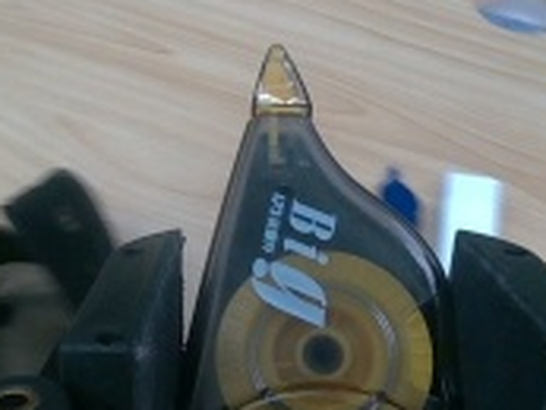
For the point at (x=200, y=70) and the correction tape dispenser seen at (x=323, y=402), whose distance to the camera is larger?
The point at (x=200, y=70), I'd say.
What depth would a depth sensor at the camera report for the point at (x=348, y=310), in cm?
Roughly 9.1 cm from the viewpoint.
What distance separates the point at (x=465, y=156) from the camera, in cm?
About 28.8 cm.
